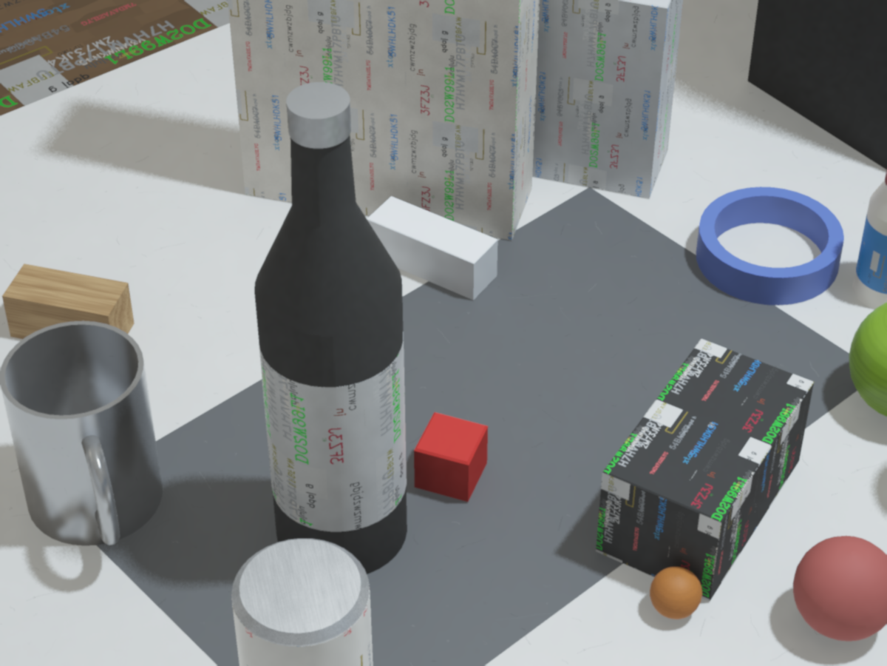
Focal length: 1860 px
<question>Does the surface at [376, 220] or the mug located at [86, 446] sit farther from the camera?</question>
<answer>The surface at [376, 220].</answer>
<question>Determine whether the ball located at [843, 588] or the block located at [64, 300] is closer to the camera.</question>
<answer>The ball.</answer>
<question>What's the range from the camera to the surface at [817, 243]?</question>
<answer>126.4 centimetres.</answer>
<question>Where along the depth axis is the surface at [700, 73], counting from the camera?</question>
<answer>141.9 centimetres.</answer>
